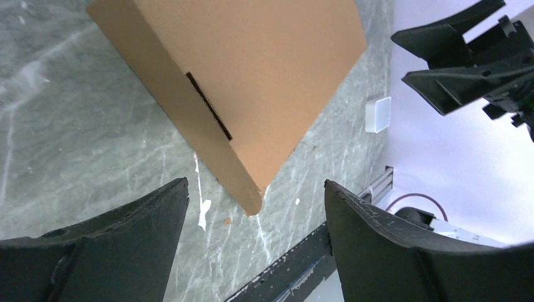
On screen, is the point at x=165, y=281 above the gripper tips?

No

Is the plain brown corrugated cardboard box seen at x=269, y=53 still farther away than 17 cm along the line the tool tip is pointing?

No

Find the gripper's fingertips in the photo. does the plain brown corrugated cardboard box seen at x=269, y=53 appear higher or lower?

Higher

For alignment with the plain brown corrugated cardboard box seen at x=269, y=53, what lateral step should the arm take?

0.8 cm to the right

